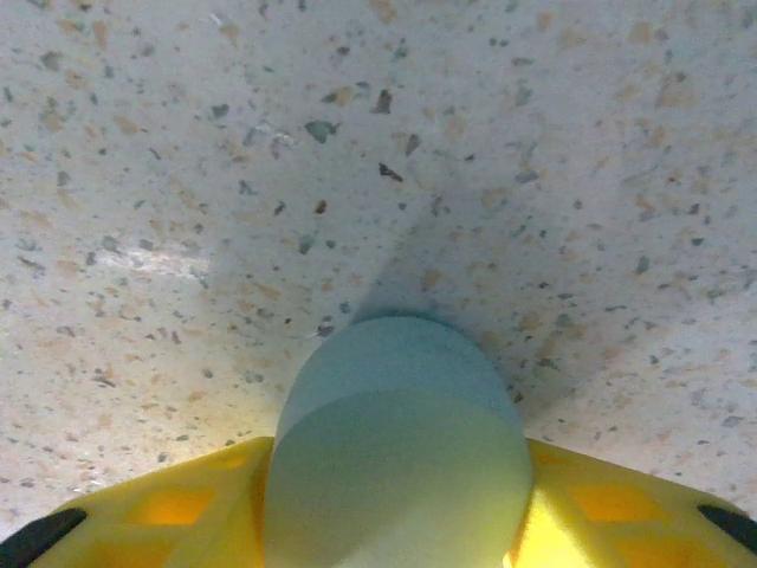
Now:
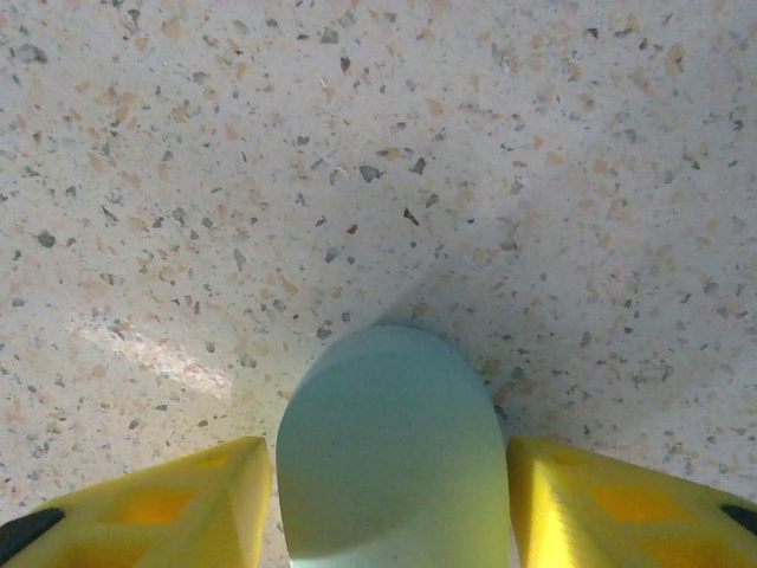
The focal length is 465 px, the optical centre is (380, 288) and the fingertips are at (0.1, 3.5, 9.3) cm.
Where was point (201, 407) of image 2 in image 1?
[222, 429]
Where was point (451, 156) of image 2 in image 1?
[423, 77]
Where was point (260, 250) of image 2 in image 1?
[220, 260]
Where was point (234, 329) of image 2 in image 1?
[225, 349]
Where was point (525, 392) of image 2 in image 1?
[575, 337]
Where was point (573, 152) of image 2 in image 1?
[597, 21]
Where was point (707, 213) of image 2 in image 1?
out of view
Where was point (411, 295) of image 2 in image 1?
[414, 266]
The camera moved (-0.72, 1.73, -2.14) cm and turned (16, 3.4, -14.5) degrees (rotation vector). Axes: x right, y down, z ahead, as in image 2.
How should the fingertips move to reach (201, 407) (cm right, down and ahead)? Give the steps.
Match in image 1: (222, 429)
Lens distortion: small
With the camera's turn undone = (222, 429) rotated by (-16, -3.4, 14.5) degrees = (115, 535)
Shift in y = 535 - 407 = 128 px
Pixels from centre = 535 - 288 = 247 px
Depth = (focal length * move down - pixels from centre * move ahead) / shift = (465 * 1.73 - 247 * (-2.14)) / 128 = (804.45 - (-528.58)) / 128 = 1333.03 / 128 = 10.4 cm
Right of the camera = (x - centre x) * depth / focal length = (201 - 380) * 10.4 / 465 = -4.0 cm
Down from the camera = (y - centre y) * depth / focal length = (407 - 288) * 10.4 / 465 = 2.7 cm
From the fingertips = (right, down, depth) - fingertips = (-4.0, 2.7, 10.4) - (0.1, 3.5, 9.3) = (-4.1, -0.8, 1.1) cm
Would the fingertips close on that exact spot? maybe
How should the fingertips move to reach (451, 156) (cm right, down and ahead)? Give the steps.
Match in image 1: (423, 77)
Lens distortion: small
With the camera's turn undone = (423, 77) rotated by (-16, -3.4, 14.5) degrees = (425, 231)
Shift in y = 231 - 156 = 75 px
Pixels from centre = 231 - 288 = -57 px
Depth = (focal length * move down - pixels from centre * move ahead) / shift = (465 * 1.73 - (-57) * (-2.14)) / 75 = (804.45 - 121.98) / 75 = 682.47 / 75 = 9.1 cm
Right of the camera = (x - centre x) * depth / focal length = (451 - 380) * 9.1 / 465 = 1.4 cm
Down from the camera = (y - centre y) * depth / focal length = (156 - 288) * 9.1 / 465 = -2.6 cm
From the fingertips = (right, down, depth) - fingertips = (1.4, -2.6, 9.1) - (0.1, 3.5, 9.3) = (1.3, -6.1, -0.2) cm
Would the fingertips close on that exact spot? no
